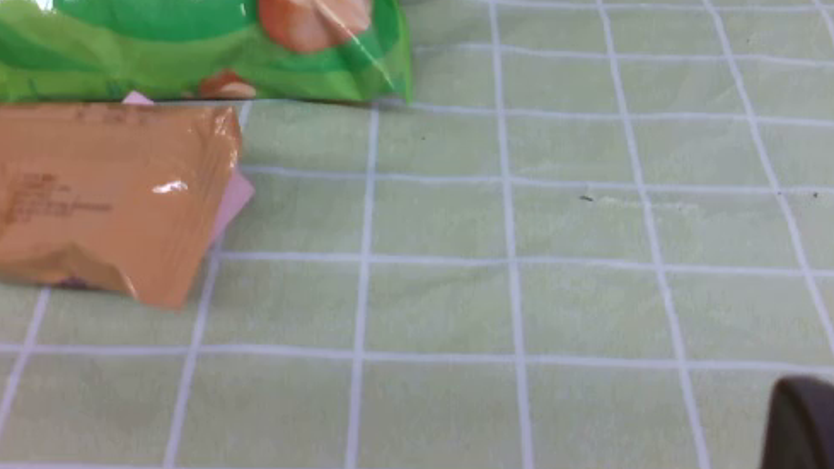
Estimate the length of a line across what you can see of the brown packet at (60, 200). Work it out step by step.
Actual size: about 5.4 cm
Edges: (58, 282), (64, 105)
Size in pixels = sqrt((64 - 58)^2 + (282 - 105)^2) = 177 px
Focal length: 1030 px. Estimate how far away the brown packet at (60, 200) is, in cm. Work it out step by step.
Distance = focal length * actual size / size in pixels = 1030 * 5.4 / 177 = 31.4 cm
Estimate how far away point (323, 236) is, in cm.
34.1
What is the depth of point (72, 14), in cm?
35.6
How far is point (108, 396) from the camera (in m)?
0.29
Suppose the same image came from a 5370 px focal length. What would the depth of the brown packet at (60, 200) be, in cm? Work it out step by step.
Distance = focal length * actual size / size in pixels = 5370 * 5.4 / 177 = 163.8 cm
